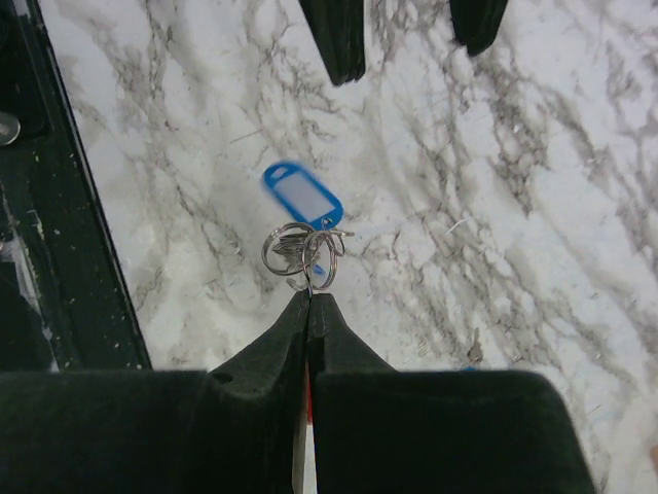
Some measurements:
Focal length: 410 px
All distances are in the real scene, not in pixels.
Q: Distance from point (110, 353) to point (317, 307)?
A: 11.5 inches
Q: Distance from point (638, 341) to point (396, 165)?
A: 11.9 inches
Q: Distance from point (482, 58) to point (430, 38)?
A: 2.3 inches
Q: Under 10 inches from the camera, point (430, 38)? Write 1 for yes and 0 for no.
A: 0
Q: What's the depth to point (110, 353)?
A: 13.4 inches
Q: So is point (299, 184) further from the camera than 32 inches, would you say? Write 1 for yes and 0 for no.
A: 0
